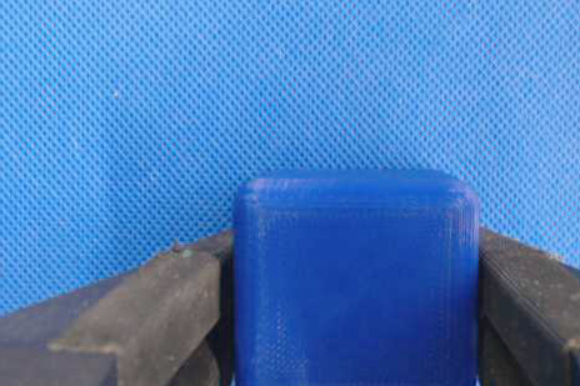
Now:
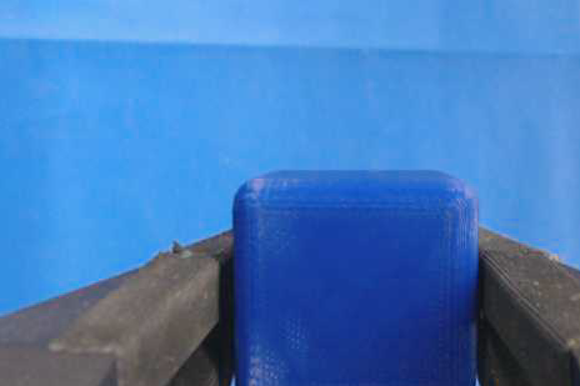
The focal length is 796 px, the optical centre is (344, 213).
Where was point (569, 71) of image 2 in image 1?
out of view
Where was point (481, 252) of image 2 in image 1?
on the gripper
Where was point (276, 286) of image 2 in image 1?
moved
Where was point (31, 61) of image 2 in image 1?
out of view
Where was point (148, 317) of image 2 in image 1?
on the gripper
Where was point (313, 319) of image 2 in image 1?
moved
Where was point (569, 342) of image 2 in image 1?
on the gripper
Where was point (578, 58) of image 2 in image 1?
out of view
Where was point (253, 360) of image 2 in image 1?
moved
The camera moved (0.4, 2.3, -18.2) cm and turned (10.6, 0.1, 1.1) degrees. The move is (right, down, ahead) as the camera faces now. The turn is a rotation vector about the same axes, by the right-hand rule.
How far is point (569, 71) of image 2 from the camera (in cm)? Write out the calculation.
Same point in image 1: out of view, so can't triangulate
Depth ≈ 35.2 cm
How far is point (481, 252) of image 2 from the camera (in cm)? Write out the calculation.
Same point in image 1: it moves with the camera, so can't triangulate
Depth ≈ 14.0 cm
